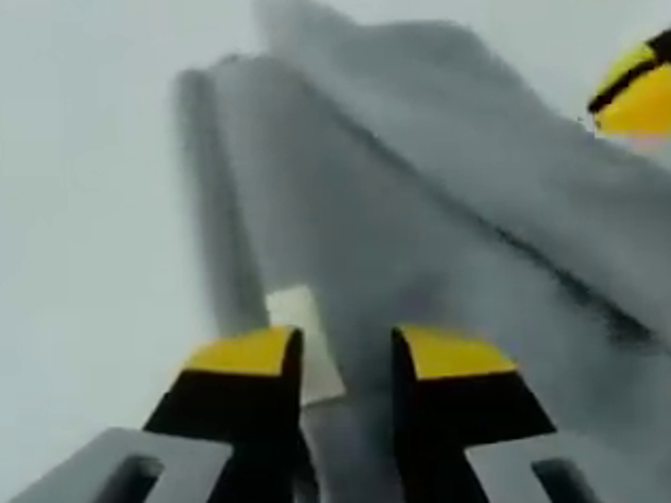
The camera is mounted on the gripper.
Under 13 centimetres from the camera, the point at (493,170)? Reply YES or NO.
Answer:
NO
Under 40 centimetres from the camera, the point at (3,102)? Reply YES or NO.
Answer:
YES
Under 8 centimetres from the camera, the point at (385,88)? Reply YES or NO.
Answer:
NO
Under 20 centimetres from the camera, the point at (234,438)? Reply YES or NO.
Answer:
YES
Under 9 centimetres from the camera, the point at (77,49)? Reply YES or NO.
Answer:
NO
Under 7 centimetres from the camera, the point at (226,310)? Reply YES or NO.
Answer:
NO
